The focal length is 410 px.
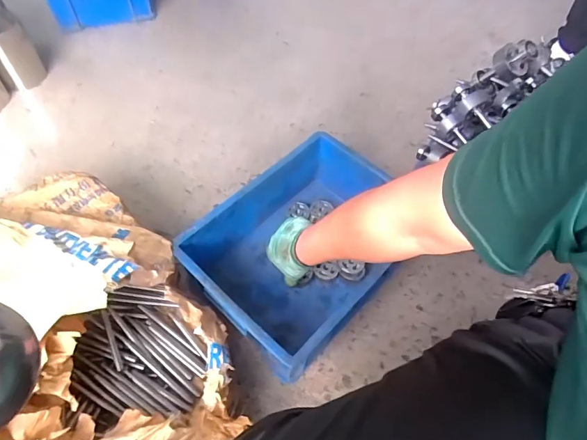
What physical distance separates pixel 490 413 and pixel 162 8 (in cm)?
144.8

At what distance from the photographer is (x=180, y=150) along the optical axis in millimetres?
1005

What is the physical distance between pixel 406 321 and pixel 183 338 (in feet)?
1.378

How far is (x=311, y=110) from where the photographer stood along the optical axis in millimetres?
1100

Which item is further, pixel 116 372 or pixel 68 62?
pixel 68 62

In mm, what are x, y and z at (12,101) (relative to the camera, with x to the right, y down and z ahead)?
(-738, -311, 1082)

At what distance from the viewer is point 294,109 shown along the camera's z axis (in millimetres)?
1110

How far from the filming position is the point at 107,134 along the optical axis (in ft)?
3.377

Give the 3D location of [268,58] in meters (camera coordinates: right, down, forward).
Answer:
(-0.077, -0.498, 1.274)

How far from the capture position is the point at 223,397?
588 mm

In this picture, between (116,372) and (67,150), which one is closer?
(116,372)

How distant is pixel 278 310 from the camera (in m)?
0.784

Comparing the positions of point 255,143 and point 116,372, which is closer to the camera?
point 116,372

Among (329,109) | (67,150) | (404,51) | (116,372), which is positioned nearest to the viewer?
(116,372)

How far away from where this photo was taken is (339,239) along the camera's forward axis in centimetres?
53.8

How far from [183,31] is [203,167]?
62.2 centimetres

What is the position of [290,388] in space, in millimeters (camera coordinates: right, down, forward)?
(-5, 292, 713)

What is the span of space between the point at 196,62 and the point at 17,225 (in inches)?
30.64

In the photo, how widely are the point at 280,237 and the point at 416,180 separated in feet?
1.112

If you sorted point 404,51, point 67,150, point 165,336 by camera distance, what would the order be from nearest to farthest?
point 165,336 → point 67,150 → point 404,51

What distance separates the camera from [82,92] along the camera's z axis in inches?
43.34

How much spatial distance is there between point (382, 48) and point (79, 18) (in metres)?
0.912

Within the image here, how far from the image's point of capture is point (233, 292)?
778 mm
